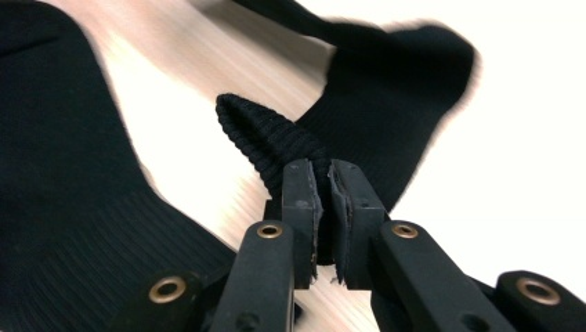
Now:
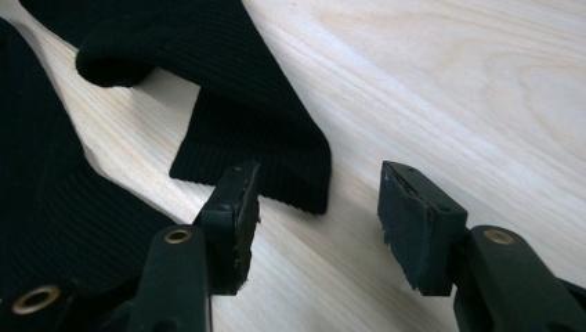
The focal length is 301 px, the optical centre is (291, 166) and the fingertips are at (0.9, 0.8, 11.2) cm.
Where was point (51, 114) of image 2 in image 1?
[107, 122]
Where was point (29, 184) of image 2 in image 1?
[68, 191]
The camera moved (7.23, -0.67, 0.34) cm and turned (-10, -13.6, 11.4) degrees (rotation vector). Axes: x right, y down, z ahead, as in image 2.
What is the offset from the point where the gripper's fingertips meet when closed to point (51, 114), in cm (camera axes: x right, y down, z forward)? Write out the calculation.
In image 1: (107, 122)
Lens distortion: small
Corrected for the turn = (107, 122) rotated by (10, 13.6, -11.4) degrees = (181, 103)
Parallax in x = 181 - 51 = 130 px
Pixels from centre = 181 - 291 = -110 px
Depth = (focal length * move right - pixels from centre * move ahead) / parallax = (301 * 7.23 - (-110) * 0.34) / 130 = (2176.23 - (-37.4)) / 130 = 2213.63 / 130 = 17.0 cm
Right of the camera ~ -13.7 cm
Down from the camera ~ -3.0 cm
From the fingertips = (right, down, depth) - fingertips = (-13.7, -3.0, 17.0) - (0.9, 0.8, 11.2) = (-14.6, -3.8, 5.8) cm
Between the fingers? no
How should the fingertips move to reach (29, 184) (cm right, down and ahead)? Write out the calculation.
In image 1: (68, 191)
Lens distortion: small
Corrected for the turn = (68, 191) rotated by (10, 13.6, -11.4) degrees = (168, 170)
Parallax in x = 168 - 29 = 139 px
Pixels from centre = 168 - 291 = -123 px
Depth = (focal length * move right - pixels from centre * move ahead) / parallax = (301 * 7.23 - (-123) * 0.34) / 139 = (2176.23 - (-41.82)) / 139 = 2218.05 / 139 = 16.0 cm
Right of the camera ~ -14.1 cm
Down from the camera ~ 1.0 cm
From the fingertips = (right, down, depth) - fingertips = (-14.1, 1.0, 16.0) - (0.9, 0.8, 11.2) = (-15.0, 0.2, 4.8) cm
Between the fingers? no
